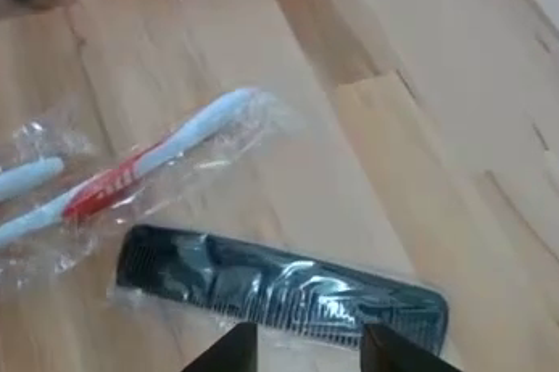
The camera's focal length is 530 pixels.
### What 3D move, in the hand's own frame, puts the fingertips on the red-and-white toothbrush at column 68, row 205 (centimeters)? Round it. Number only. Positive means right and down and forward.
[-9, 0, 11]

